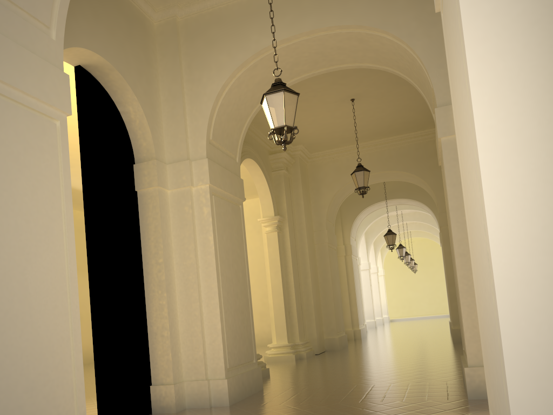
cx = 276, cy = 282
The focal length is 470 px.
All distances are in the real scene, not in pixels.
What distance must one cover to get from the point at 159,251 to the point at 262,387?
3.20 metres

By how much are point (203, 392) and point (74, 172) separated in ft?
37.2

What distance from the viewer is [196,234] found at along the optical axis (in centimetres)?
776

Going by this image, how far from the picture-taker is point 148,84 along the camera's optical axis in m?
7.65

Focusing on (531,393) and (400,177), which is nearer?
(531,393)

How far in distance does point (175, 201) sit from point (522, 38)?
20.7 ft

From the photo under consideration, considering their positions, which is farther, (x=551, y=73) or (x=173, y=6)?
(x=173, y=6)

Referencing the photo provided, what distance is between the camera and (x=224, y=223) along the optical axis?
8.15 meters

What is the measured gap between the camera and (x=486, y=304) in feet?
8.81

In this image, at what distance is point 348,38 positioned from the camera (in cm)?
742

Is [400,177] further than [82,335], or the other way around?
[82,335]

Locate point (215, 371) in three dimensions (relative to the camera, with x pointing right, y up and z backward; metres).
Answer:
(-0.97, -1.42, -7.57)

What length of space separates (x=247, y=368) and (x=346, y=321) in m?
12.0

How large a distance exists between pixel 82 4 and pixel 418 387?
7.33 meters

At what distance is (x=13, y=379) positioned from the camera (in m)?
3.87

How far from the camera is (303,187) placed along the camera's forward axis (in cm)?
1521

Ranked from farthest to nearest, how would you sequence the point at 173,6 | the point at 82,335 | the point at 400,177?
the point at 82,335
the point at 400,177
the point at 173,6

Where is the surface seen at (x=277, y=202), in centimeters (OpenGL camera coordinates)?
(4, 245, -1448)

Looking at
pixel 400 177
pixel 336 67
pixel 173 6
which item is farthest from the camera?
pixel 400 177

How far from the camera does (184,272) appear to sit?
303 inches

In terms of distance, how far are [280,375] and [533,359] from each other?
8658mm

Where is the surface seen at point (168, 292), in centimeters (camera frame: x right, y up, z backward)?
(-171, -14, -752)

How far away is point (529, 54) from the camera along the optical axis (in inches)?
84.4
